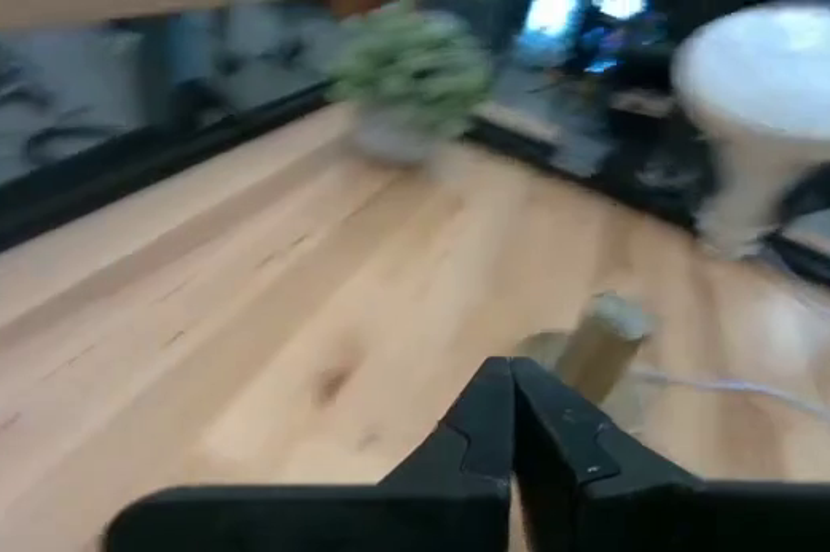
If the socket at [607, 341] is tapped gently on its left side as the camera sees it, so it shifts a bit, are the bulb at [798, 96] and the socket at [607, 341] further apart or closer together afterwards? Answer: Closer together
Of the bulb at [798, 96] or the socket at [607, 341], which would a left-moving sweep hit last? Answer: The socket
